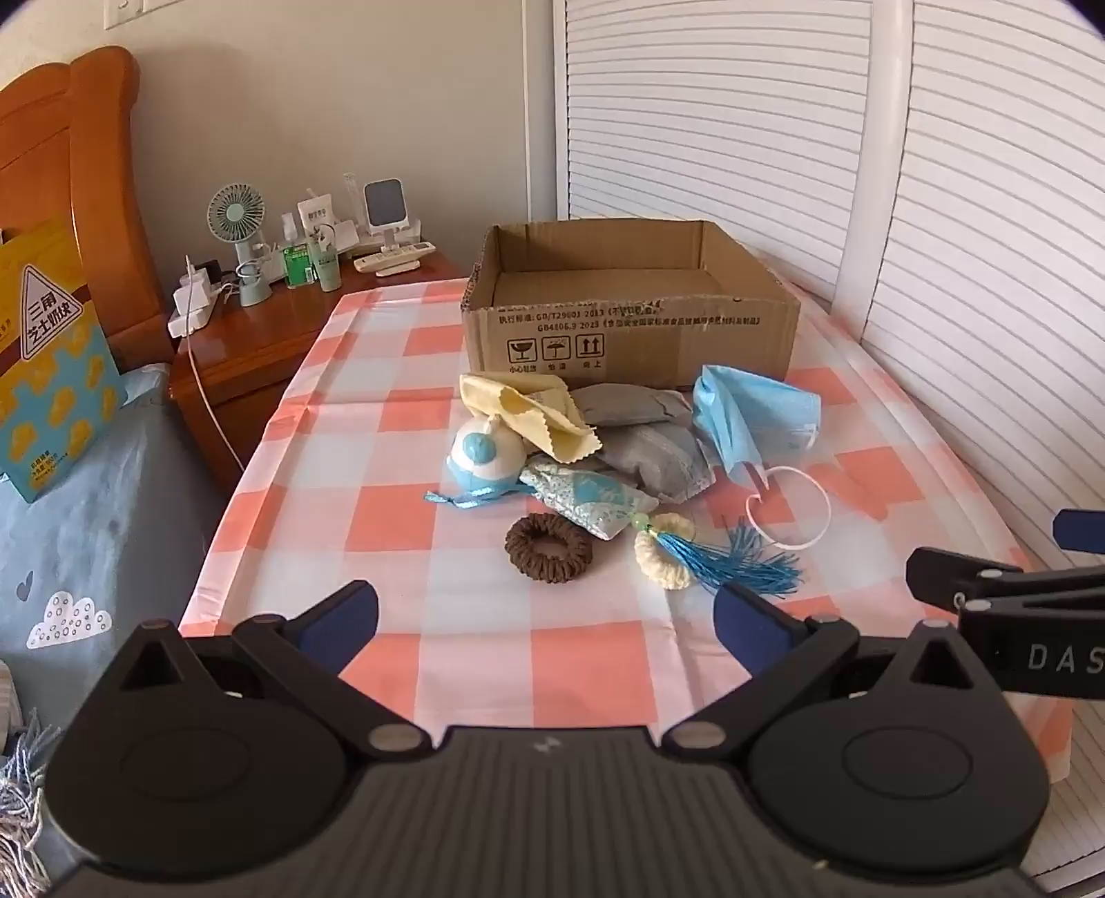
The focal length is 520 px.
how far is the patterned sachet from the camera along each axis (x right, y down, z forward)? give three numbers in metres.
[0.022, 0.020, 0.276]
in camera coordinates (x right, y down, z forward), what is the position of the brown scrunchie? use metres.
[0.001, 0.047, 0.281]
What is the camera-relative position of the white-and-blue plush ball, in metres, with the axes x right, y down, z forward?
[-0.035, -0.004, 0.291]
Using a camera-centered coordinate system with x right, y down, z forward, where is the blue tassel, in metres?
[0.092, 0.053, 0.259]
